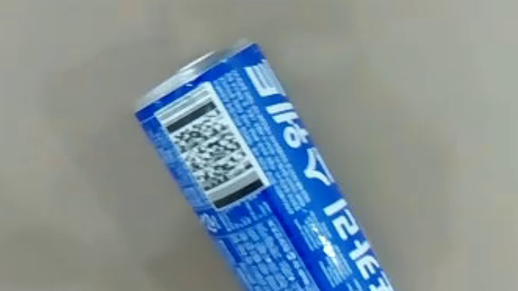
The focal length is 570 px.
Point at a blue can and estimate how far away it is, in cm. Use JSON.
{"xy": [276, 240], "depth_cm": 19.8}
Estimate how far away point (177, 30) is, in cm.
22.8
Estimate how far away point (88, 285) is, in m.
0.238
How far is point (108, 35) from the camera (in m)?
0.221
